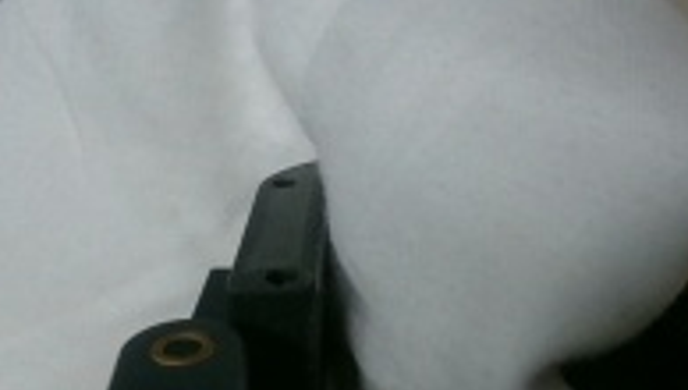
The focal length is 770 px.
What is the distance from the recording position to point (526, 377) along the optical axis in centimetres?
7.0

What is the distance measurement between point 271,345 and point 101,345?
0.150 feet

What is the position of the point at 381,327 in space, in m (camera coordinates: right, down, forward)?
(0.004, 0.014, 0.079)

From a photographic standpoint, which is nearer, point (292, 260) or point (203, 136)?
point (292, 260)

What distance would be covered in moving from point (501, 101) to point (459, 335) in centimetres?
2.2

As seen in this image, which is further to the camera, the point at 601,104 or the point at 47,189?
the point at 47,189

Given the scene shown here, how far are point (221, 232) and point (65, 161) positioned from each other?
0.028 meters

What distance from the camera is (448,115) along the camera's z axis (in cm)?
7.4

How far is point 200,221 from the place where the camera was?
0.107 m

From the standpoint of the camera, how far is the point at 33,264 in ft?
0.372

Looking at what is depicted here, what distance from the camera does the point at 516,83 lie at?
71 mm

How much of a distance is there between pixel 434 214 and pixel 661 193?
2.0 centimetres

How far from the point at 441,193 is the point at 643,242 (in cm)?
1.9

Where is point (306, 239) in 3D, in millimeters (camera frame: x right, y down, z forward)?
(-4, 5, 80)

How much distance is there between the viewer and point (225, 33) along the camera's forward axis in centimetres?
10.3

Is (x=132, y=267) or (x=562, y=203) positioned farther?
(x=132, y=267)

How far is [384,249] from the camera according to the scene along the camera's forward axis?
78 millimetres

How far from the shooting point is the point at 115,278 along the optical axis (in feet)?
0.360

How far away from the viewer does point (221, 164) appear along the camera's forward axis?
4.12 inches

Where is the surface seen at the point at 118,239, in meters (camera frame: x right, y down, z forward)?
(-0.032, 0.006, 0.110)
